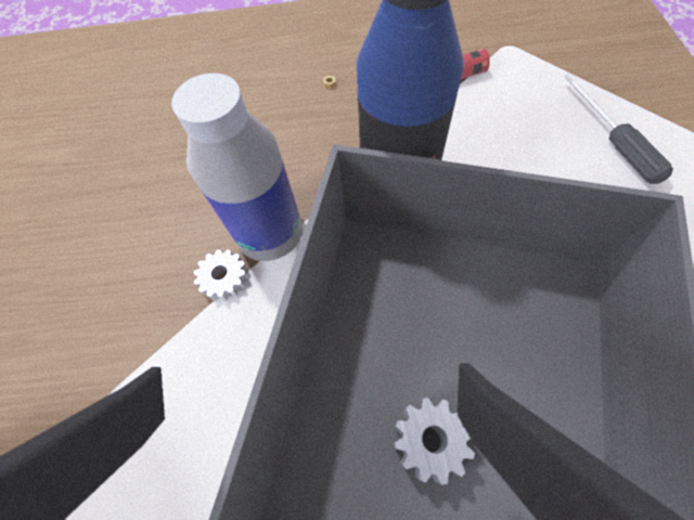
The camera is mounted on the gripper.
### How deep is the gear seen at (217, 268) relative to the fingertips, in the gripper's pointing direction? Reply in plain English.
About 0.131 m, forward only.

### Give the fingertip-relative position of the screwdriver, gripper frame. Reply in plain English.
0.215 m right, 0.104 m up and 0.153 m forward.

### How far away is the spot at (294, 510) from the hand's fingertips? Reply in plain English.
approx 0.107 m

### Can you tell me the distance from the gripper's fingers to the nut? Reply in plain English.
Something like 0.289 m.

